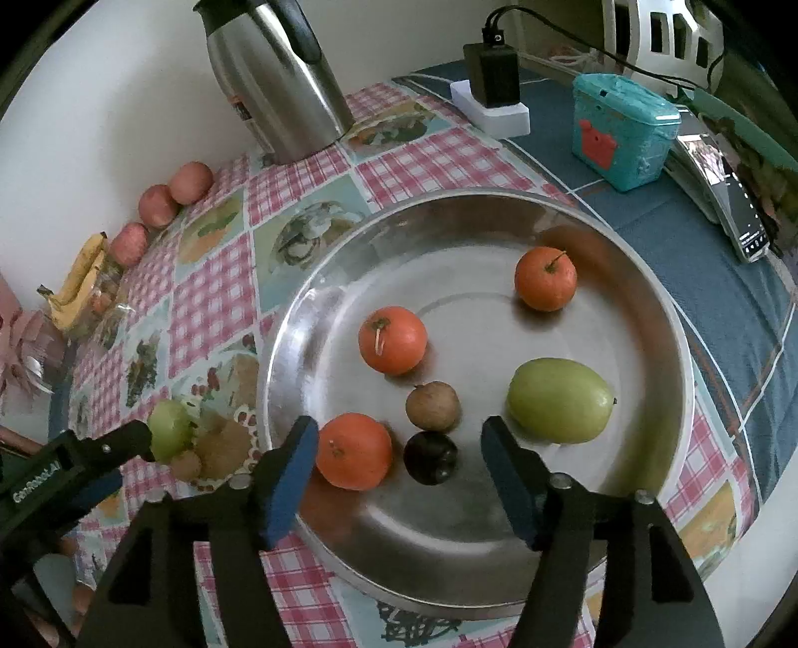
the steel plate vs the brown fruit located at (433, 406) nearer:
the brown fruit
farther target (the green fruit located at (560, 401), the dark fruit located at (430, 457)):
the dark fruit
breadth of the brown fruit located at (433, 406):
2.7 cm
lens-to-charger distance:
20.2 cm
